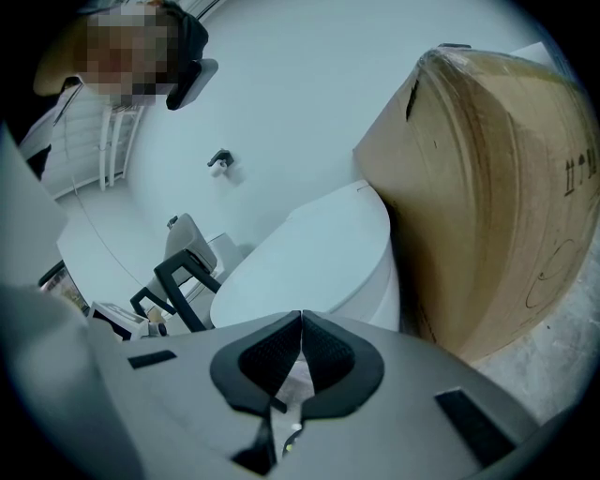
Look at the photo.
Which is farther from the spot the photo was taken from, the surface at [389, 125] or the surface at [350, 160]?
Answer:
the surface at [350, 160]
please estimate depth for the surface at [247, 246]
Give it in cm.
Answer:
124.5 cm
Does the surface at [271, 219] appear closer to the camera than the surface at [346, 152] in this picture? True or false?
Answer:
false
